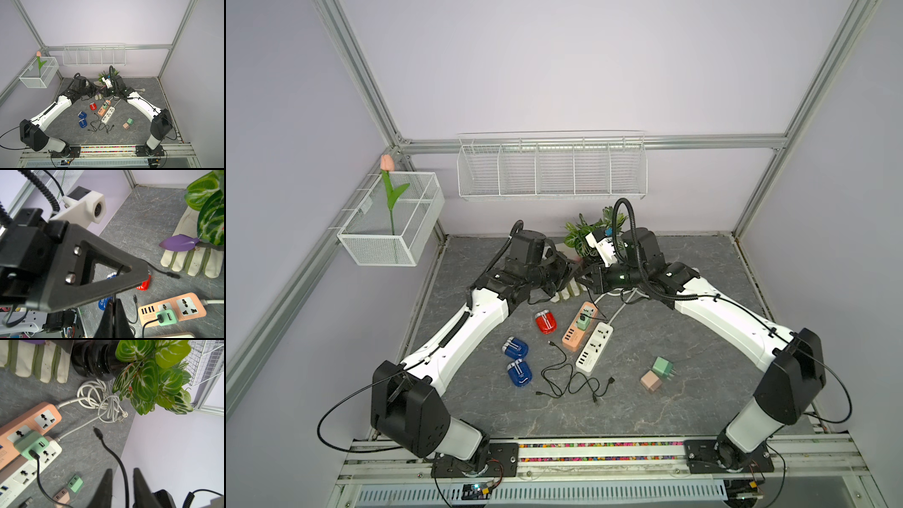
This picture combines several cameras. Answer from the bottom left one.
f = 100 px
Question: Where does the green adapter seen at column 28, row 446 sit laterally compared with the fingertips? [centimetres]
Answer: 16.2 centimetres left, approximately.

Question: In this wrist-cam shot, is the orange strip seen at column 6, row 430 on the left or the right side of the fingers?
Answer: Left, I think.

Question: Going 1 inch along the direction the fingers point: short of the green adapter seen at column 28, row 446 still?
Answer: yes

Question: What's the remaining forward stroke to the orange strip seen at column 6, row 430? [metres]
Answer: I'd say 0.091 metres.

